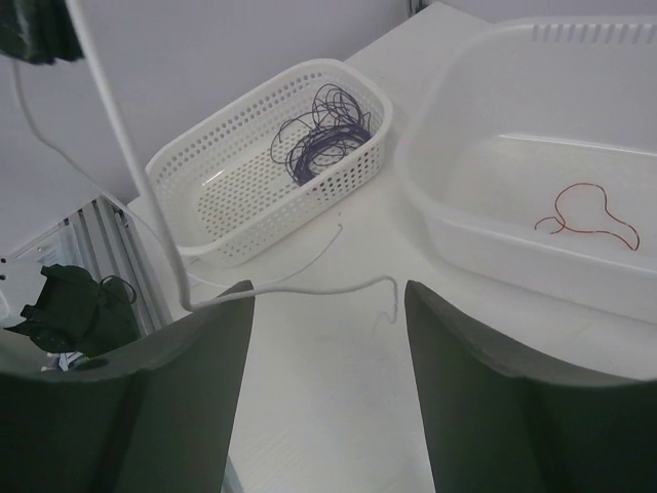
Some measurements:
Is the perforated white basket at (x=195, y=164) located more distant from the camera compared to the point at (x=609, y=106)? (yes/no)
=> yes
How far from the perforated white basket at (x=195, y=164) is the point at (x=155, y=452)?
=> 62.7 centimeters
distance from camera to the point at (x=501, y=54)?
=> 47.1 centimeters
